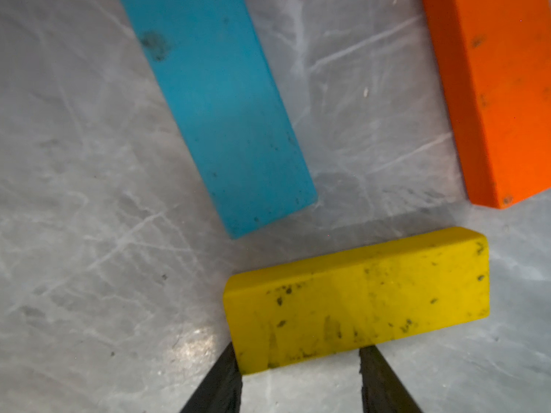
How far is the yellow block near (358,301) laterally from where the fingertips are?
Right 0.7 in
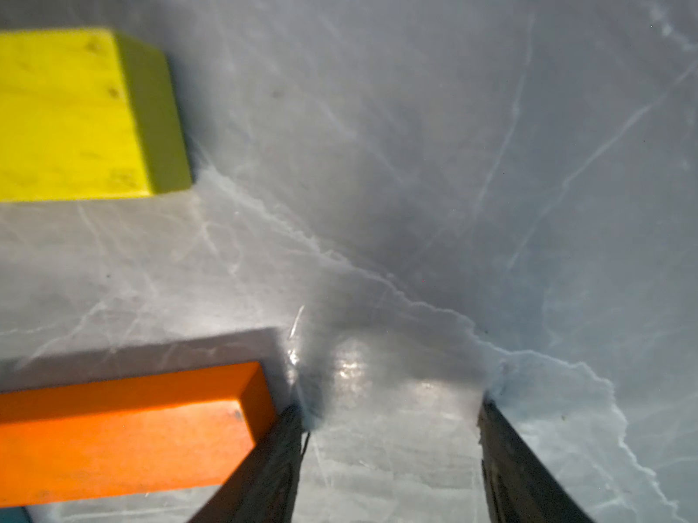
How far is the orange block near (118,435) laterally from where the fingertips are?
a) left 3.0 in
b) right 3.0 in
a) left 3.0 in
